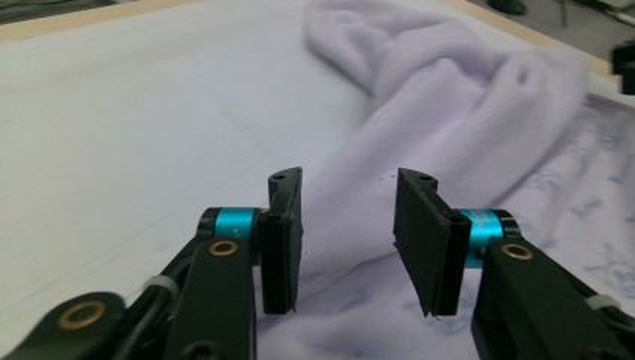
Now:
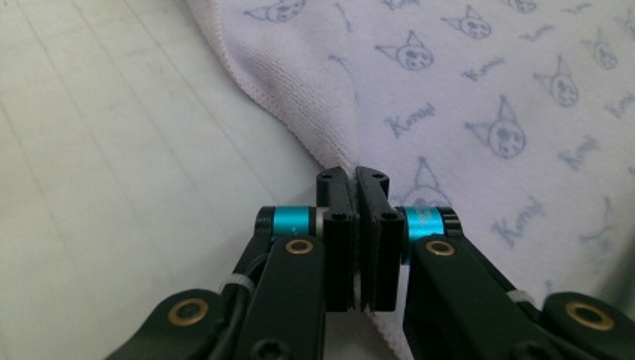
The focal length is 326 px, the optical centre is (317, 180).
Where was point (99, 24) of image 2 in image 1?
out of view
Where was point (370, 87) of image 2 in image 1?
out of view
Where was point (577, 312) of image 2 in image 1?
on the gripper
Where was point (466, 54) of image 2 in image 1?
out of view
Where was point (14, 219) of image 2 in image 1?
out of view
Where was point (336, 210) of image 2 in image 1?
on the gripper
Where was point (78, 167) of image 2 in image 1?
out of view
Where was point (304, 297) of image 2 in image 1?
on the gripper
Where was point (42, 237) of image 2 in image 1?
out of view
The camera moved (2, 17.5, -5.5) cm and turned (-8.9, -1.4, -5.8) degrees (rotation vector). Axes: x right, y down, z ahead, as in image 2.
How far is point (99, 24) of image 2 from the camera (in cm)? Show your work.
Same point in image 1: out of view, so can't triangulate
Depth by eye ≈ 14.3 cm
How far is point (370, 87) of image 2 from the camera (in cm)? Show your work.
Same point in image 1: out of view, so can't triangulate
Depth by eye ≈ 14.6 cm
